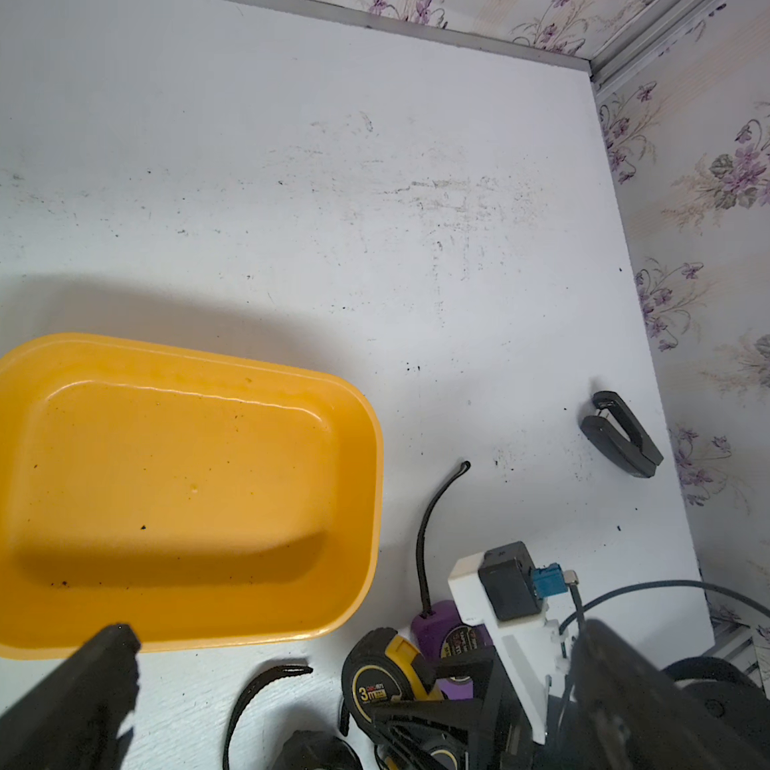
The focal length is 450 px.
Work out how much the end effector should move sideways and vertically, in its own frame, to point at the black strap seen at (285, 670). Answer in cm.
5.3 centimetres left, 24.3 centimetres down
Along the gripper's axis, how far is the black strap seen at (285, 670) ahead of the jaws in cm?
About 15.1 centimetres
